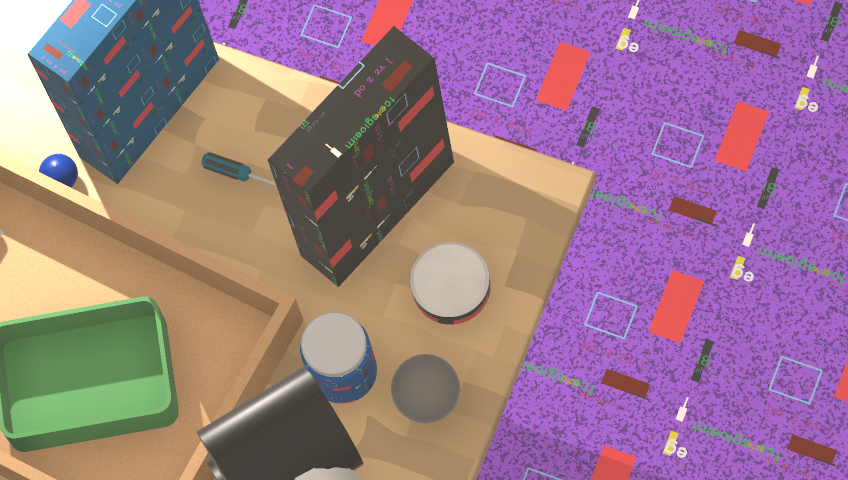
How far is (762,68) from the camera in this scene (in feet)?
13.84

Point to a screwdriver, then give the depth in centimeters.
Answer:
(230, 168), 335.2 centimeters

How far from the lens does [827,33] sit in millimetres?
4229

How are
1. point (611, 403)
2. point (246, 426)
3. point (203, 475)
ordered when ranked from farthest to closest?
point (611, 403), point (203, 475), point (246, 426)

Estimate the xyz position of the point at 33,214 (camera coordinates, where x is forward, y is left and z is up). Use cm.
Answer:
(336.9, 43.0, 2.8)

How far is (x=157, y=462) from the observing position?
326.3 centimetres

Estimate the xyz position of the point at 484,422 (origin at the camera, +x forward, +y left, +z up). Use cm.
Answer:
(325.3, -6.4, -19.4)

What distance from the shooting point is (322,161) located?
10.003 ft

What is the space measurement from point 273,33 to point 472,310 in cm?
112.1

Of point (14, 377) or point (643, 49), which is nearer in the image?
point (14, 377)

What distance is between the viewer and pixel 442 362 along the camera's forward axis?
3217mm

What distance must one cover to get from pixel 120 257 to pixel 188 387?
17.0cm

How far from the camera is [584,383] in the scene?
4.09m

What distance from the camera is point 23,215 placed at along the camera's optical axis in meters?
3.37

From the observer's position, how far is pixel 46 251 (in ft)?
11.00

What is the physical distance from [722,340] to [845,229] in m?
0.23

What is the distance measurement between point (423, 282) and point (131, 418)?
1.125 feet

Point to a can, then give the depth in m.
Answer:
(450, 283), 3.271 m

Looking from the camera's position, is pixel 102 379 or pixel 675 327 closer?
pixel 102 379
